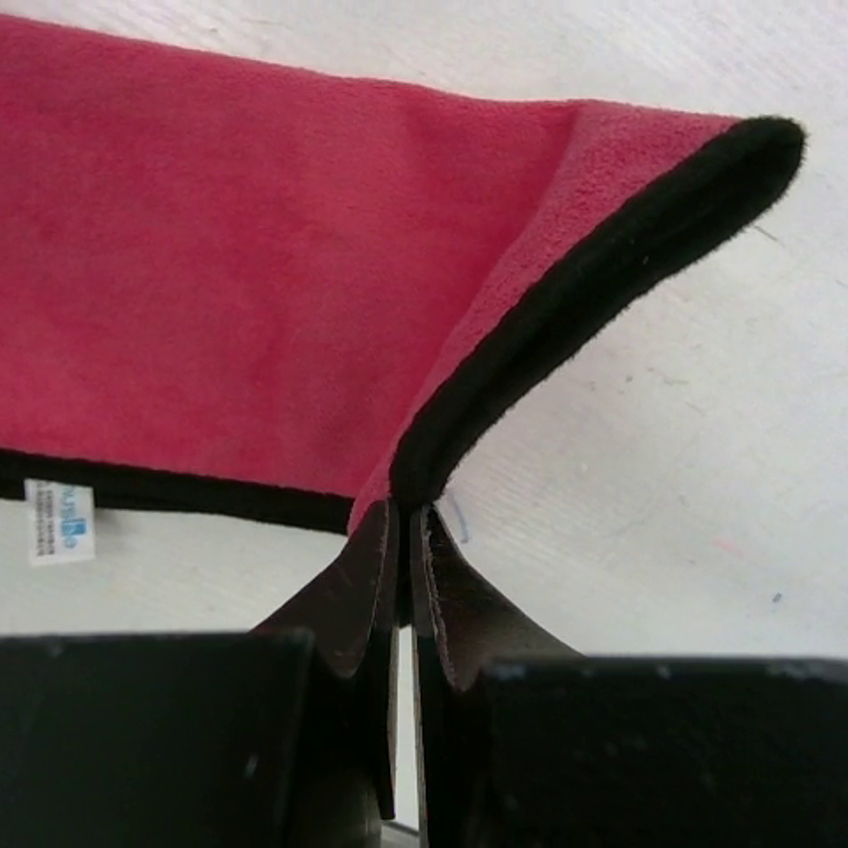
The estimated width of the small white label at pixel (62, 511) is 2.2 cm.
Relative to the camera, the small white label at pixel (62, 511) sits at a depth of 24.3 cm.
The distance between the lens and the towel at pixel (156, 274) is 21.8 cm.
